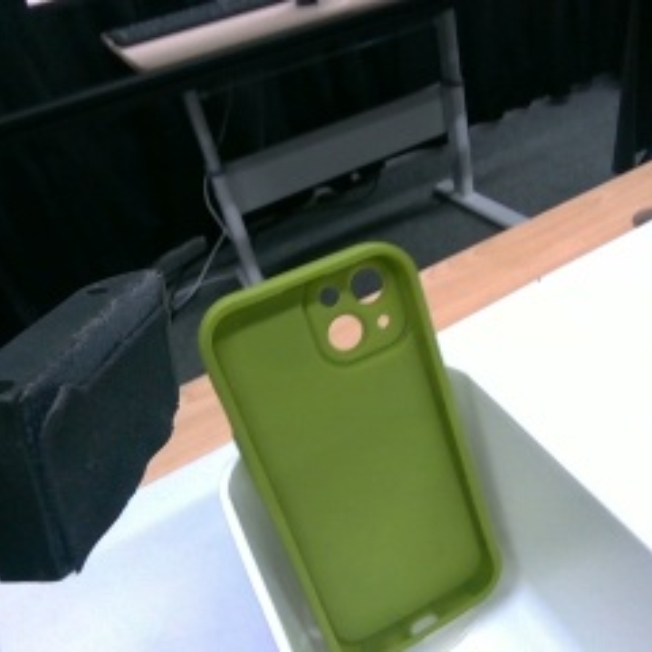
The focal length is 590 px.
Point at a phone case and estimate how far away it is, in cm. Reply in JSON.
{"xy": [316, 340], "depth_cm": 20.0}
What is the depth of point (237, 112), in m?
1.76
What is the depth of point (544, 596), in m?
0.23
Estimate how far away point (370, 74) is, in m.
2.03
